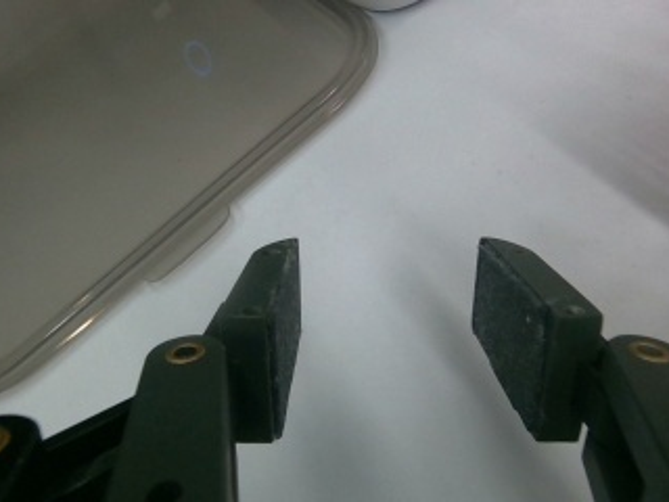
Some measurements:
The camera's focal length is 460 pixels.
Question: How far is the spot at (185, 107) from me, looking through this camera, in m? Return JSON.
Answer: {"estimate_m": 0.212}

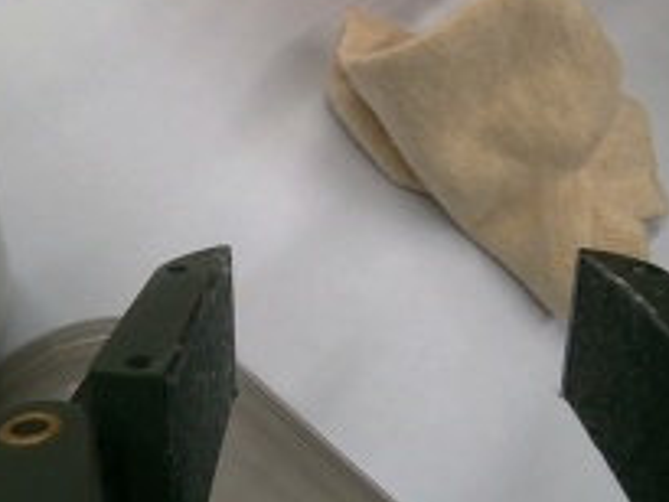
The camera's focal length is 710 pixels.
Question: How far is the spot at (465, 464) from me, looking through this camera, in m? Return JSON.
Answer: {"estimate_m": 0.160}

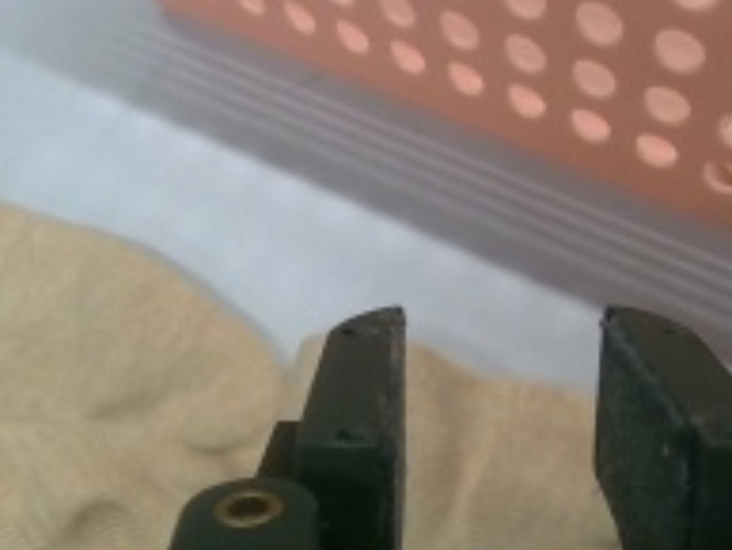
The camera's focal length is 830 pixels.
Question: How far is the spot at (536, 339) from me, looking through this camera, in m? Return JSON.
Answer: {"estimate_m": 0.179}

